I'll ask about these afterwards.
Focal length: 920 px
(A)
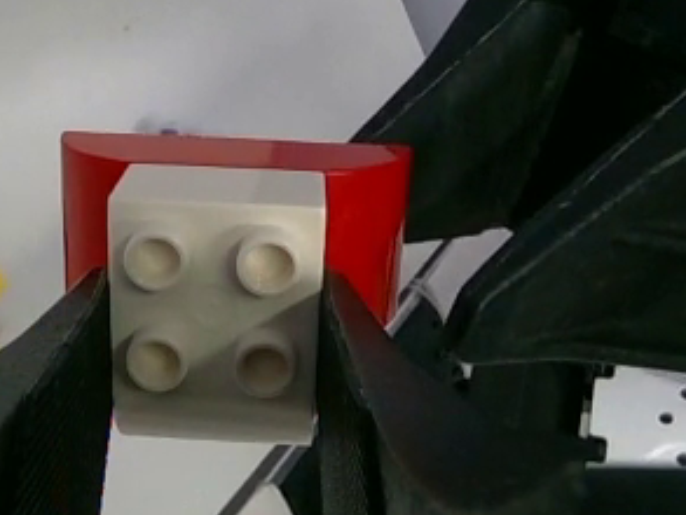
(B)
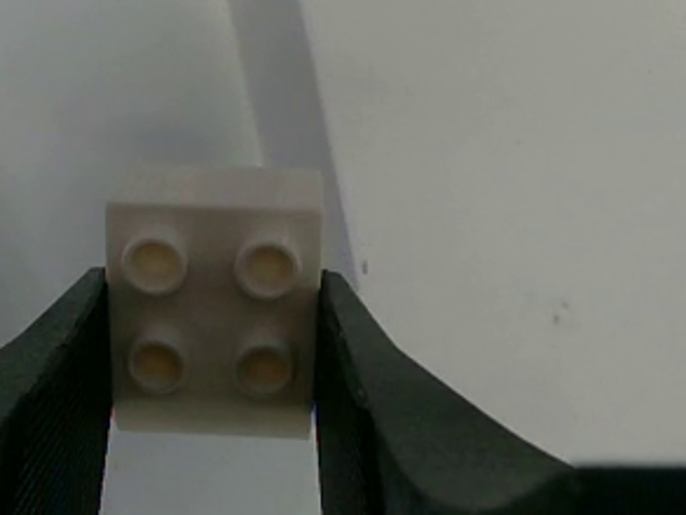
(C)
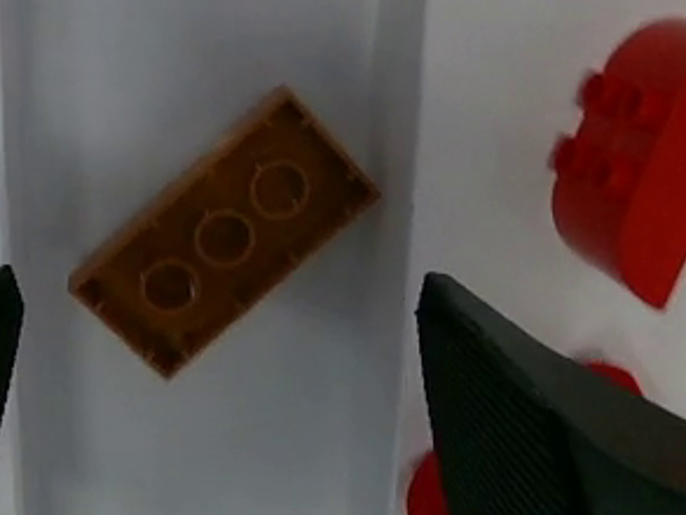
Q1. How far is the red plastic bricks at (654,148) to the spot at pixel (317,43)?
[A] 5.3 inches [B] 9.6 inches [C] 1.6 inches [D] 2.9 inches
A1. D

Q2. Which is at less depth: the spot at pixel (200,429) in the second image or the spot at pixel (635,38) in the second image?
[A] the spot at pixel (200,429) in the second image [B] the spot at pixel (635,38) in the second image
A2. A

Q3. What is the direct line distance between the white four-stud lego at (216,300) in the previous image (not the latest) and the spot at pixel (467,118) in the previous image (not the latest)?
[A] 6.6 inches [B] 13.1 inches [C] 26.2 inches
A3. A

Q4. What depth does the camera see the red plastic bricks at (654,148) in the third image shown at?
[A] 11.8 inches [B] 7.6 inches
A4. B

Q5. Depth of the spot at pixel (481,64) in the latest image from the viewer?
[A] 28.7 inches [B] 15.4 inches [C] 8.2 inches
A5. C

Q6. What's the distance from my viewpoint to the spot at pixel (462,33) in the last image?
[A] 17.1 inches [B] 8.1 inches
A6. B

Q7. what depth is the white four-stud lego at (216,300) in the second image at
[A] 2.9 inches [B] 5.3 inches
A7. B

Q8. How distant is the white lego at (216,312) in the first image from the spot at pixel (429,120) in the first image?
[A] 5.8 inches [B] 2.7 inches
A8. B

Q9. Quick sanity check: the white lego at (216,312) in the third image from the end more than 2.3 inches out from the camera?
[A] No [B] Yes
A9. B

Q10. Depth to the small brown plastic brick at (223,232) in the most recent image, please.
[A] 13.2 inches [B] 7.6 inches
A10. B

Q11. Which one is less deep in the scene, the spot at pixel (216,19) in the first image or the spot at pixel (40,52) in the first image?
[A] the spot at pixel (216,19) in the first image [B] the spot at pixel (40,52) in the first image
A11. B

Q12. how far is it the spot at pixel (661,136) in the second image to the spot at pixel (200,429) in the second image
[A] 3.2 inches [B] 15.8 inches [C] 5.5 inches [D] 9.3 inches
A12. D

